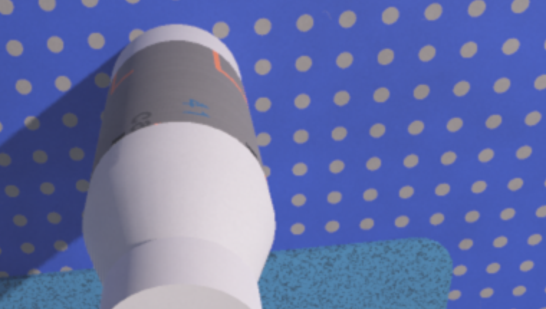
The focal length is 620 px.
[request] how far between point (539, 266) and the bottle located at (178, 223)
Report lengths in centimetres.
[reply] 20 centimetres
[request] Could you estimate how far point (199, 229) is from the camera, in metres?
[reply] 0.11 metres
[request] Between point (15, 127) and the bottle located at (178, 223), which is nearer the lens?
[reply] the bottle located at (178, 223)
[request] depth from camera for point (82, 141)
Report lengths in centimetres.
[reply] 21 centimetres
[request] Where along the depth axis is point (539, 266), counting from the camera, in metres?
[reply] 0.26 metres
